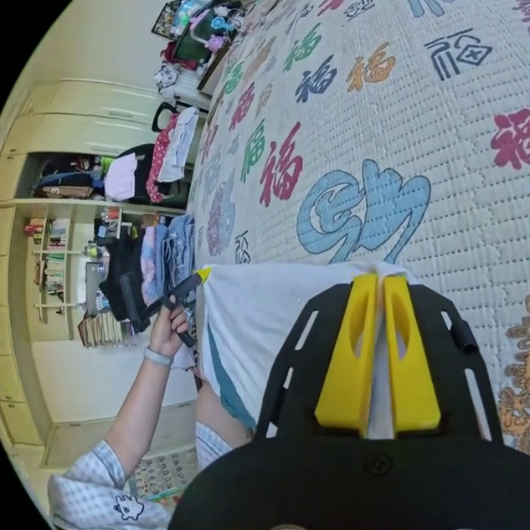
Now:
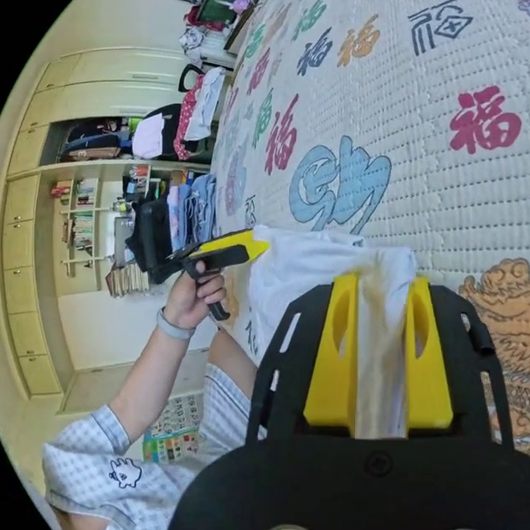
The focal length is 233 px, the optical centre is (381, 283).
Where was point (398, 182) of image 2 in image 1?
[440, 201]
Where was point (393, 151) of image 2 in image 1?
[431, 170]
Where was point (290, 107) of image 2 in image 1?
[291, 135]
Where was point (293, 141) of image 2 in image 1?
[298, 169]
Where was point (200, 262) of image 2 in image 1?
moved
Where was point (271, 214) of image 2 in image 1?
[273, 249]
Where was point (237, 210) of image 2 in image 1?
[224, 249]
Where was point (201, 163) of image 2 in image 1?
[173, 207]
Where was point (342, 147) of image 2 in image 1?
[365, 171]
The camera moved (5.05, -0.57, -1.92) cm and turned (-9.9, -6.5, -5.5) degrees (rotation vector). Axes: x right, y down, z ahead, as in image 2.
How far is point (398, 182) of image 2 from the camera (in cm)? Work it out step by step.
In image 1: (440, 201)
Lens distortion: small
Corrected for the turn = (440, 201) rotated by (9.9, 6.5, 5.5) degrees = (486, 156)
Parallax in x = 486 - 398 = 88 px
Pixels from centre = 486 - 381 = 105 px
Depth = (focal length · move right - pixels from centre · move ahead) / parallax = (233 · 5.05 - 105 · (-1.92)) / 88 = (1176.65 - (-201.6)) / 88 = 1378.25 / 88 = 15.7 cm
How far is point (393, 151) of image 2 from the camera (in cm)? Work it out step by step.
In image 1: (431, 170)
Lens distortion: too large to triangulate
Estimated depth ≈ 14.7 cm
